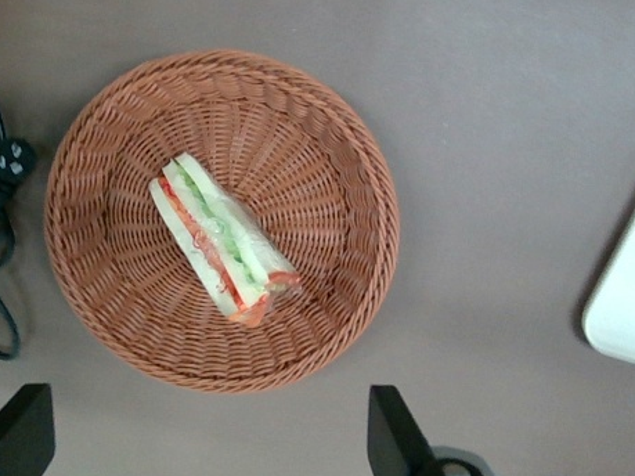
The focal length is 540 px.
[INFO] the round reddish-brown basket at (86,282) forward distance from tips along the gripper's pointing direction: 12.2 inches.
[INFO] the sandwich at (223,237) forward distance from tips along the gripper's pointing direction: 9.5 inches.
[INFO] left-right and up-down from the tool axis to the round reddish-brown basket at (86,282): Left: 5.4 inches and down: 2.2 inches.
